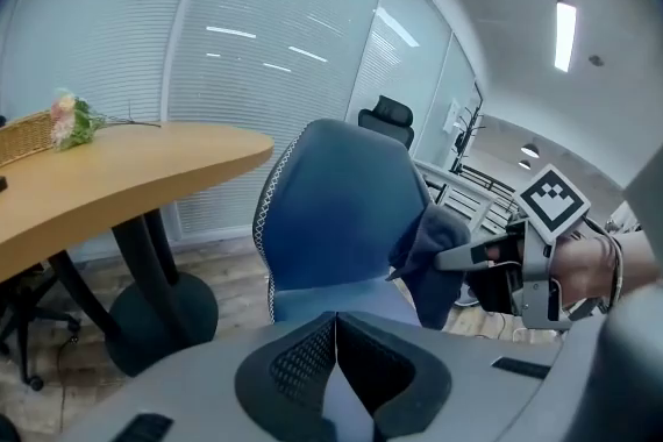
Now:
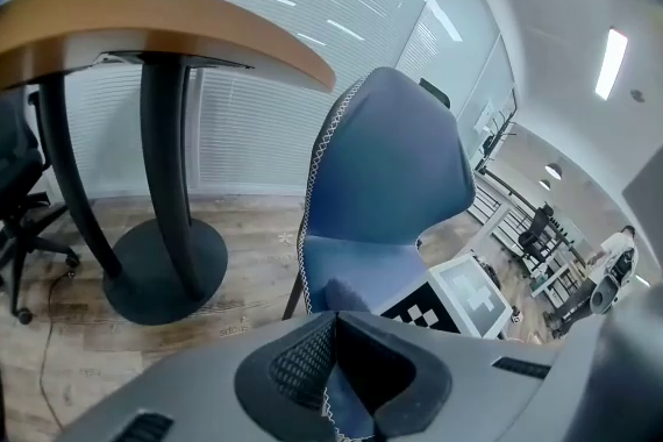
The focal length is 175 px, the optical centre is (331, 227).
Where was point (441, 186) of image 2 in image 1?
[400, 217]
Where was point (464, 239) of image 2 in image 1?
hidden
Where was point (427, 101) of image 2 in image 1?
[370, 140]
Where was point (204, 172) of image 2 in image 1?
[185, 224]
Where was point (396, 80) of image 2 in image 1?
[331, 131]
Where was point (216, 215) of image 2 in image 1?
[202, 265]
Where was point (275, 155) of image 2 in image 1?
[250, 196]
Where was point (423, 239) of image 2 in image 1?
hidden
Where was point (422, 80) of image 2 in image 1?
[381, 98]
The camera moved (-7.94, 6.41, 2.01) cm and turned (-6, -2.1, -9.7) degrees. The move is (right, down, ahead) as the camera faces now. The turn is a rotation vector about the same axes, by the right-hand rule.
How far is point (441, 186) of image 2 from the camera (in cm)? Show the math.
Match in image 1: (400, 217)
Lens distortion: too large to triangulate
Depth by eye ≈ 38.6 cm
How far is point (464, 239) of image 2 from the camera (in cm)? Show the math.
Match in image 1: hidden, so can't triangulate
Depth by eye ≈ 194.0 cm
